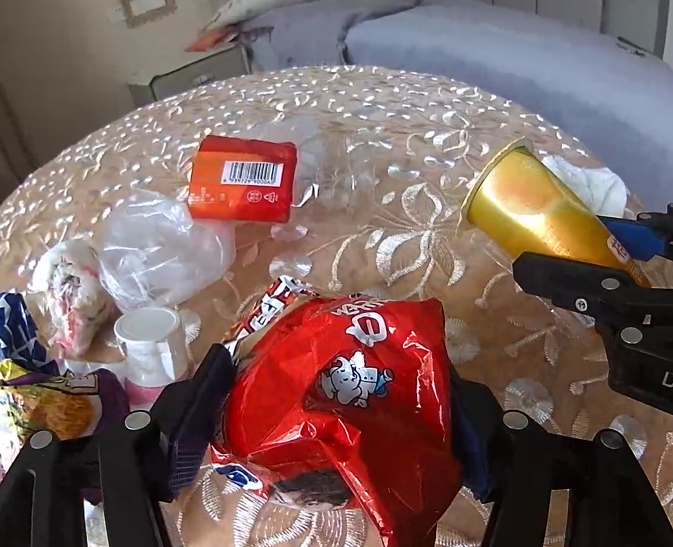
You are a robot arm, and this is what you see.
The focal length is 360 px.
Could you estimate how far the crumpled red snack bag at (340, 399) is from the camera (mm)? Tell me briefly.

Somewhere near 79 millimeters.

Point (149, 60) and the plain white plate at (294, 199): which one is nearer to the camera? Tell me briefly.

This image doesn't seem to have a plain white plate in it.

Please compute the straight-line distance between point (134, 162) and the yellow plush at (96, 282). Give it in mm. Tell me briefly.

I don't see a yellow plush.

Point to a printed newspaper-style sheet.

I can't tell, because I don't see any printed newspaper-style sheet.

